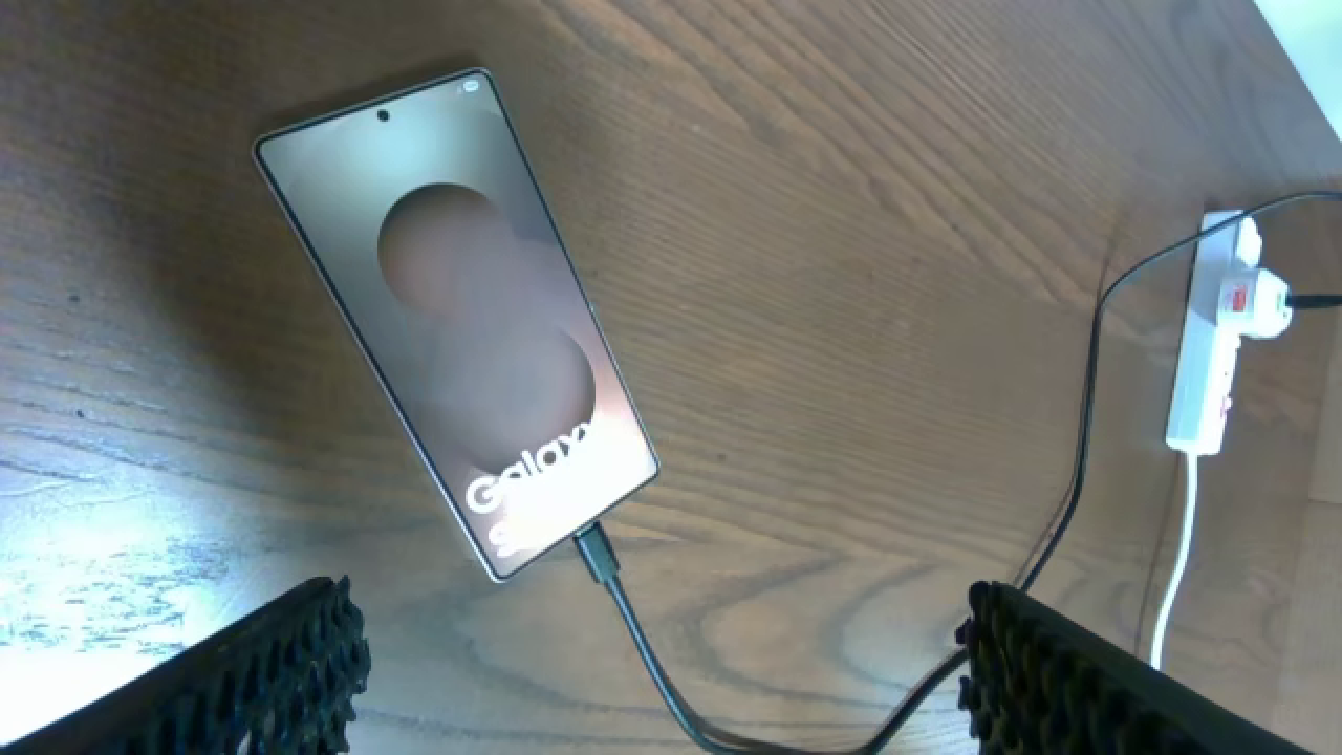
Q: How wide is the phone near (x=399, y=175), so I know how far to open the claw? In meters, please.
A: The phone near (x=399, y=175): about 0.077 m.
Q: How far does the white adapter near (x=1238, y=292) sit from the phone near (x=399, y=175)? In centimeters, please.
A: roughly 63.3 cm
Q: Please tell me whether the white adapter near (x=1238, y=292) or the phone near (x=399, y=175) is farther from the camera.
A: I'd go with the white adapter.
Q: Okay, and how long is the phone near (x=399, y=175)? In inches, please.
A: Approximately 6.3 in.
